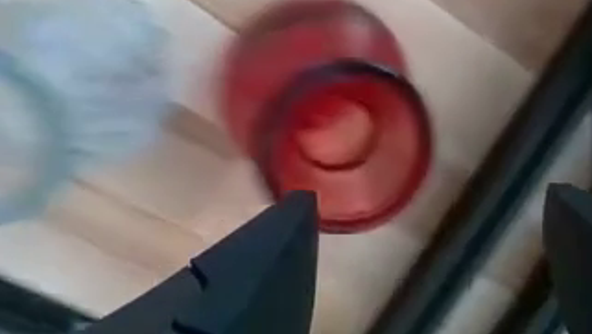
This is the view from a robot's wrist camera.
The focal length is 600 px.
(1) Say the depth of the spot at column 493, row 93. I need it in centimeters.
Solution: about 24.7 centimeters
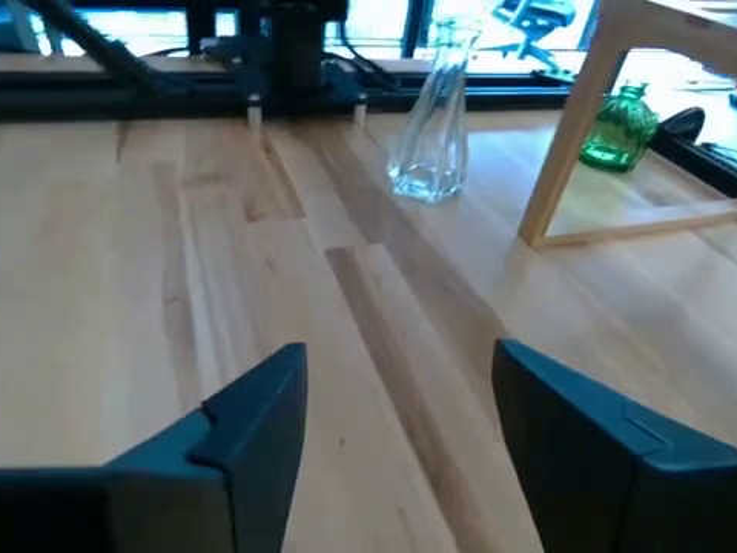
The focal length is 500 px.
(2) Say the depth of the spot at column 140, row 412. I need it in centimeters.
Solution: about 22.5 centimeters
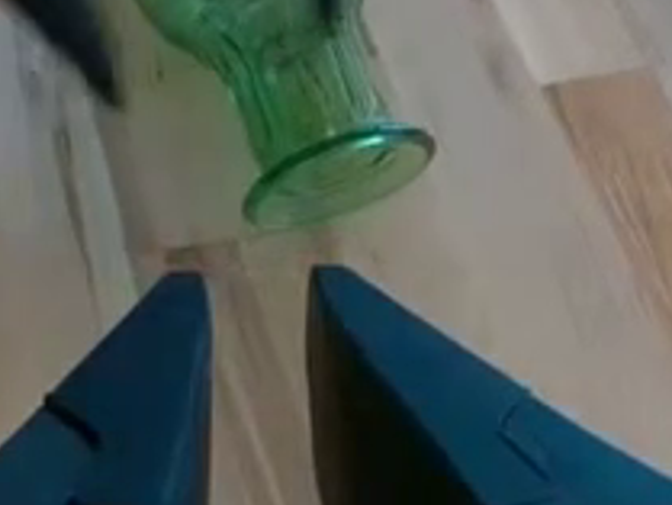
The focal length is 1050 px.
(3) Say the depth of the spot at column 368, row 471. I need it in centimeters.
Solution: about 8.4 centimeters
